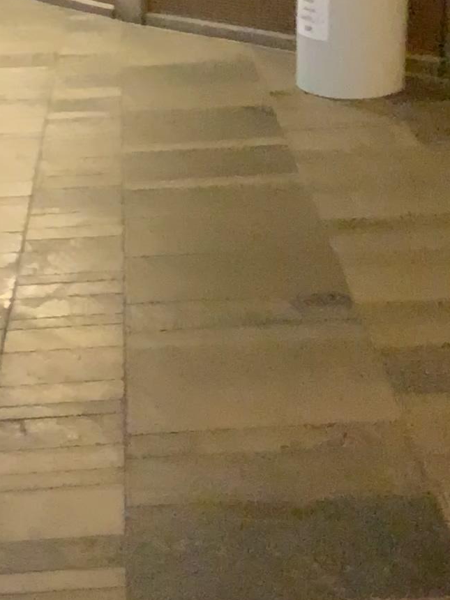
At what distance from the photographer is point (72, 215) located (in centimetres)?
344

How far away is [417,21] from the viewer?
4686 millimetres

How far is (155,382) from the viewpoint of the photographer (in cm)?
260

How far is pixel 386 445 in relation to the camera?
2.39m

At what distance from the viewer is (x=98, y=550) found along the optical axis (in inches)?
83.2

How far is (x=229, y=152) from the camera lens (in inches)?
154

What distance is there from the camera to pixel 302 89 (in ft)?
14.7

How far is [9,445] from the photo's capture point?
2.40 m

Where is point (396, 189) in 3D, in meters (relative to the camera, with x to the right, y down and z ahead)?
(0.55, -0.36, 3.60)

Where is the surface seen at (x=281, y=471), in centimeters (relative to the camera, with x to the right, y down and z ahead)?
(11, 34, 232)

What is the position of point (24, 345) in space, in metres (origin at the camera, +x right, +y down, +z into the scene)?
(-0.49, 0.11, 2.76)

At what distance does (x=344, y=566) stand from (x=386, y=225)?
1478 millimetres

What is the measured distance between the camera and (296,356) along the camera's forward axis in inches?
107
